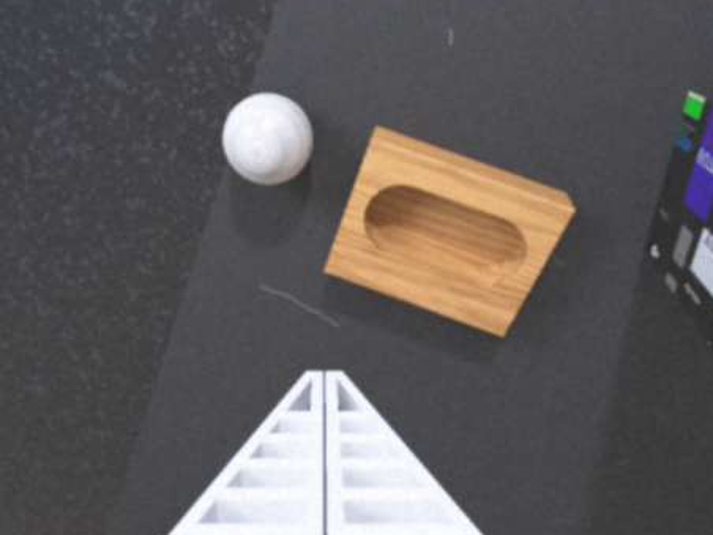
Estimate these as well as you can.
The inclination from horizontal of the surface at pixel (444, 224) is 0 deg.
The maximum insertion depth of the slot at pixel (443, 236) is 1.3 centimeters.
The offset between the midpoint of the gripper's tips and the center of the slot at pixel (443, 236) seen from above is 2.6 centimeters.
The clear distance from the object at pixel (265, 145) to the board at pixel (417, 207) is 1.6 centimeters.
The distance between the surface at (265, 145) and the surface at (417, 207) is 5.5 centimeters.
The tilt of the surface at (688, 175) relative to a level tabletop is 90 deg.
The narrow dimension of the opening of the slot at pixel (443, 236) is 2.3 centimeters.
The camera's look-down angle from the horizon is 62 deg.
